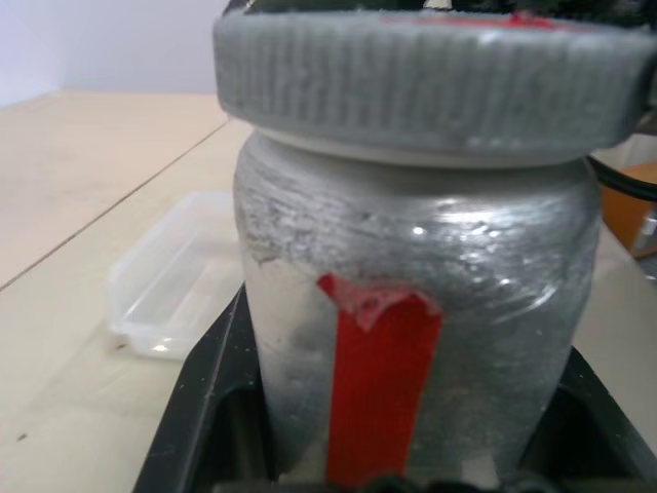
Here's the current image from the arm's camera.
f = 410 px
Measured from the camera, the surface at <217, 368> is 6.2 centimeters away.
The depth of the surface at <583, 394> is 6.1 centimeters.
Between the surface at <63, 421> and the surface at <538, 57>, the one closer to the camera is the surface at <538, 57>.
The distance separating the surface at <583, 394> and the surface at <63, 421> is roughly 21.4 centimeters.
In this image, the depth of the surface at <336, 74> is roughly 4.9 centimeters.
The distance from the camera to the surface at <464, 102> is 4.7 centimeters.
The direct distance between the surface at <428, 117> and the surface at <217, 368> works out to 4.7 centimeters.
